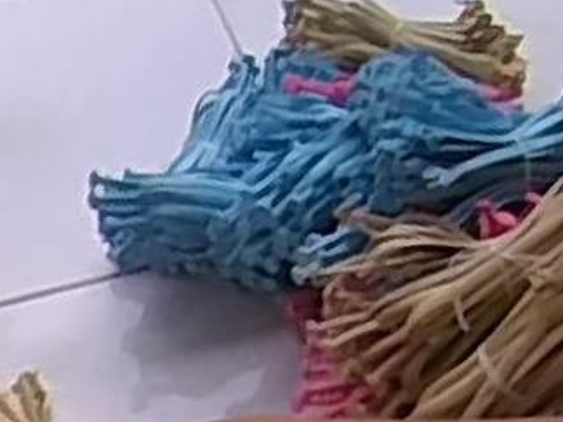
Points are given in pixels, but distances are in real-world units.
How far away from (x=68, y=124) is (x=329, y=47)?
1.693 ft

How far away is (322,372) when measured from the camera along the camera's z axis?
0.812 m

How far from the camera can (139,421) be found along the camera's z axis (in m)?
1.085

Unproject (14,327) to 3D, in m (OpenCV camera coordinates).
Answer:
(-0.197, 0.086, 1.045)

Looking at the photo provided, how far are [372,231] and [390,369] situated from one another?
3.33 inches

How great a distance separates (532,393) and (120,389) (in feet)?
1.425

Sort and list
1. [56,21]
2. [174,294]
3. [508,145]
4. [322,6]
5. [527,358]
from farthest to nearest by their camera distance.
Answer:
[56,21] → [322,6] → [174,294] → [508,145] → [527,358]

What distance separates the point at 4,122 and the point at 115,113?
133 millimetres

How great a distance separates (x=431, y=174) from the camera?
2.695 ft

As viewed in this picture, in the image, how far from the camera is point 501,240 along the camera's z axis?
31.41 inches

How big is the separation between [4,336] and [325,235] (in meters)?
0.294

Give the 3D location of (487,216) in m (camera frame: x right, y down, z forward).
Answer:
(0.125, 0.003, 0.830)

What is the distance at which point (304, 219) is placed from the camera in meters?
0.889

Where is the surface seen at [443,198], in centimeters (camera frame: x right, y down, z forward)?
(9.9, -0.7, 83.7)

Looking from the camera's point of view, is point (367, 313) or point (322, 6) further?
point (322, 6)

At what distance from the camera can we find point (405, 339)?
78.1 centimetres

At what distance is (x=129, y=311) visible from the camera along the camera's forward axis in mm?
1057

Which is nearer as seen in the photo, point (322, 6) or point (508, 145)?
point (508, 145)

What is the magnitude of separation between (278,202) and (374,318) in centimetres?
13.9

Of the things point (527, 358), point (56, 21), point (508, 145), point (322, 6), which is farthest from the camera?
point (56, 21)

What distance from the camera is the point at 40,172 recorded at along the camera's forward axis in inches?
65.01

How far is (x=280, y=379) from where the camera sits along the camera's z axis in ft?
3.459

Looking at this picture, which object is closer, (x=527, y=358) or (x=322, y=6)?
(x=527, y=358)
